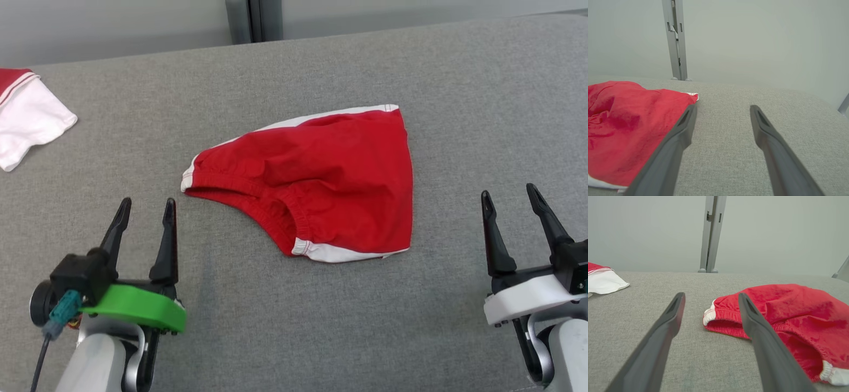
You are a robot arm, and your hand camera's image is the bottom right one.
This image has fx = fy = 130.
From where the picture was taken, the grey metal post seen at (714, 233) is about 593 mm away.
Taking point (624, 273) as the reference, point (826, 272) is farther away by 649 mm.
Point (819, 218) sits 694 mm from the camera.
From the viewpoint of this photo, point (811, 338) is 199 mm away.
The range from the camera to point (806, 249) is 795 mm.
